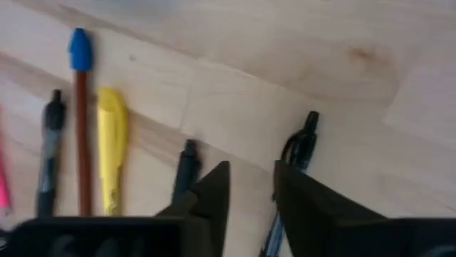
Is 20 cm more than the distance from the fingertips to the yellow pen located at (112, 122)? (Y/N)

Y

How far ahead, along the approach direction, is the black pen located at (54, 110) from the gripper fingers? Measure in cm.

6 cm

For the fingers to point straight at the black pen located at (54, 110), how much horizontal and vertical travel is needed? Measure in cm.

13 cm left, 1 cm up

